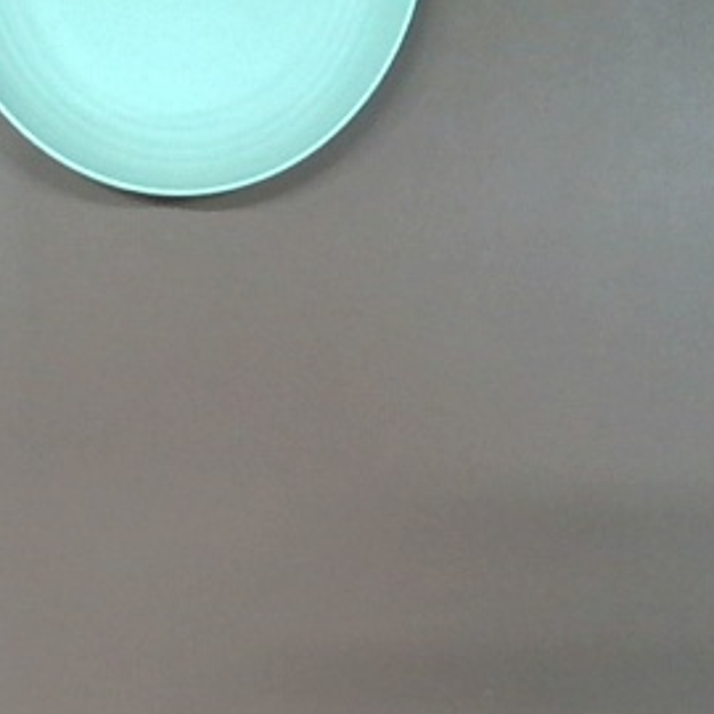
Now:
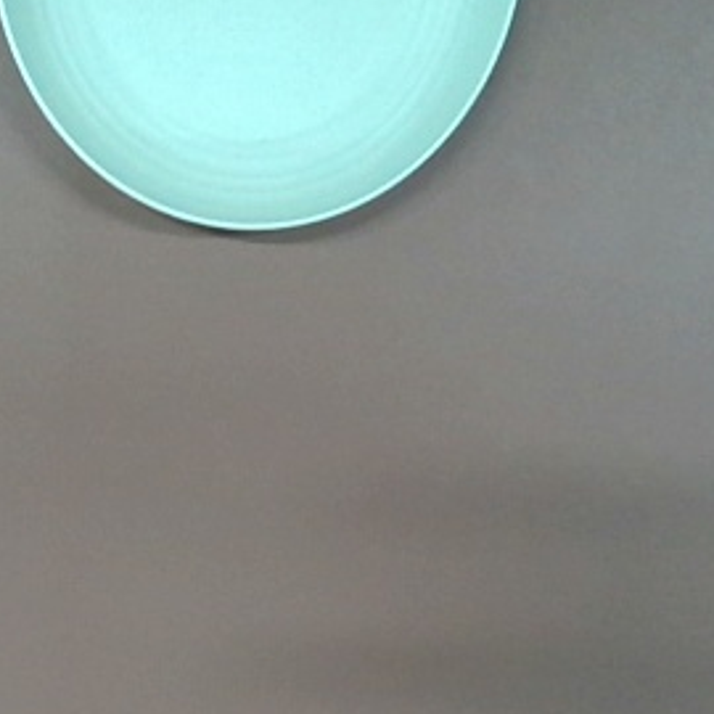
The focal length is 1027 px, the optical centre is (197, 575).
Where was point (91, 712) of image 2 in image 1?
[65, 671]
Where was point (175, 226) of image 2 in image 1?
[119, 196]
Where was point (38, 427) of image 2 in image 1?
[0, 396]
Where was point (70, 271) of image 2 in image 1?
[22, 245]
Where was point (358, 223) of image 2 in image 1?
[292, 186]
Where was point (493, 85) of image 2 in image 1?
[411, 50]
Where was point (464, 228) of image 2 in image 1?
[393, 187]
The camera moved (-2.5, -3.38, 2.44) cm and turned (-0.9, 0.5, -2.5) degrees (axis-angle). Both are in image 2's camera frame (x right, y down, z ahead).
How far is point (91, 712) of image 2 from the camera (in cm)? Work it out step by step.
In image 1: (65, 671)
Lens distortion: small
With the camera's turn undone = (65, 671) rotated by (0.9, -0.5, 2.5) degrees = (52, 649)
Disparity in y = 649 - 712 = -63 px
Pixels from centre = 649 - 575 = 74 px
Depth = (focal length * move down - pixels from centre * move ahead) / disparity = (1027 * (-3.38) - 74 * 2.44) / (-63) = (-3471.26 - 180.56) / (-63) = -3651.82 / (-63) = 58.0 cm
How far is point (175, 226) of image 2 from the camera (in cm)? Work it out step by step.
In image 1: (119, 196)
Lens distortion: small
With the camera's turn undone = (119, 196) rotated by (0.9, -0.5, 2.5) degrees = (127, 174)
Disparity in y = 174 - 226 = -52 px
Pixels from centre = 174 - 575 = -401 px
Depth = (focal length * move down - pixels from centre * move ahead) / disparity = (1027 * (-3.38) - (-401) * 2.44) / (-52) = (-3471.26 - (-978.44)) / (-52) = -2492.82 / (-52) = 47.9 cm
